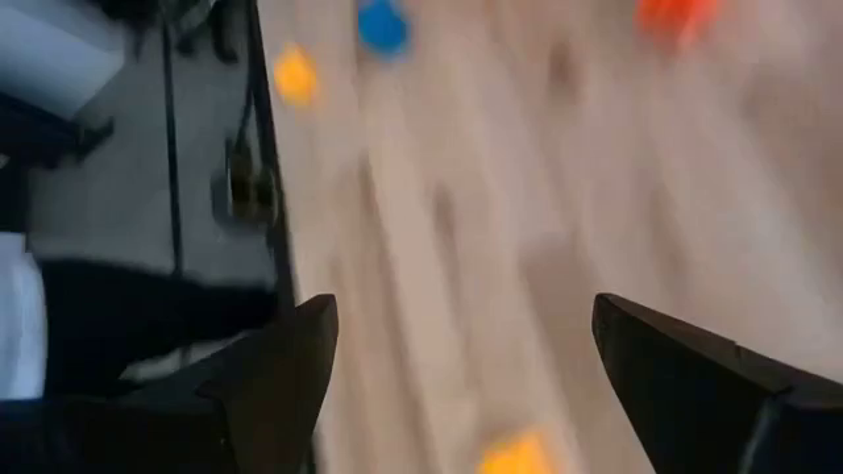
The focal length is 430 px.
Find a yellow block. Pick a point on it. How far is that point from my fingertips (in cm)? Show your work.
Where the fingertips would meet: pixel (471, 310), depth ≈ 10.9 cm
Yellow block: pixel (516, 456), depth ≈ 24.3 cm
Forward = object depth - fingertip depth = 24.3 - 10.9 = 13.4 cm
Right of the fingertips ≈ 3.9 cm
Down from the fingertips ≈ 10.7 cm
Straight-line distance = sqrt(forward^2 + right^2 + down^2) = sqrt(13.4^2 + 3.9^2 + 10.7^2) = 17.6 cm
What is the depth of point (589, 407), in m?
0.229
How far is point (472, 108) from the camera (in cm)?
29.8
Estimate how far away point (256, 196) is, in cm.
35.4
